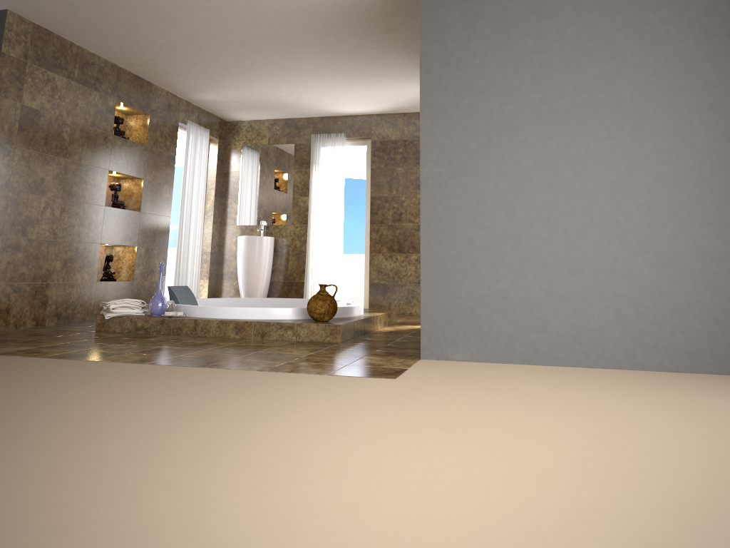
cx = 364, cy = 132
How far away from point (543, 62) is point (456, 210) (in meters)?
1.05

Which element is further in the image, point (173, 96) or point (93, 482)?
point (173, 96)

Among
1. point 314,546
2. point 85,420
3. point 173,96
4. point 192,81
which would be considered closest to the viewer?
point 314,546

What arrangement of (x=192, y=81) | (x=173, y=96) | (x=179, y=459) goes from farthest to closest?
(x=173, y=96)
(x=192, y=81)
(x=179, y=459)

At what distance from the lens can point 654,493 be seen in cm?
142

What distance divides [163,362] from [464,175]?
1.99 metres

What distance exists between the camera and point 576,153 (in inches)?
142

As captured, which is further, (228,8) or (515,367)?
(228,8)

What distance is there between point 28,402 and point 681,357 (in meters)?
3.07

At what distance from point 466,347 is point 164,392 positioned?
174 cm

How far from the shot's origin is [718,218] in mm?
3347

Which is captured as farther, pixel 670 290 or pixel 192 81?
pixel 192 81

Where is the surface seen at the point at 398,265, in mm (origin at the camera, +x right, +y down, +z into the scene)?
(414, 1632, 7529)

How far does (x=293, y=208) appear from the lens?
26.4ft

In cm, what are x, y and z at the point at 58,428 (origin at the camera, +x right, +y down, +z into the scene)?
(-95, 92, 191)

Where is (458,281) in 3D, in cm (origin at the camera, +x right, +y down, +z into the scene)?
(55, 88, 362)

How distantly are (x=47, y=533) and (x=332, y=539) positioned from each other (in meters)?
0.54

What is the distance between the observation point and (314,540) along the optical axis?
1145 millimetres

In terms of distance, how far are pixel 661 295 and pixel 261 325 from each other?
2675 millimetres

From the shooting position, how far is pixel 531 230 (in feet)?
11.7

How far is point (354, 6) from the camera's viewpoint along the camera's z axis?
480 centimetres

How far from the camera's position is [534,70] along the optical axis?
3776 mm

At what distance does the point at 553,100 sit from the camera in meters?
3.71
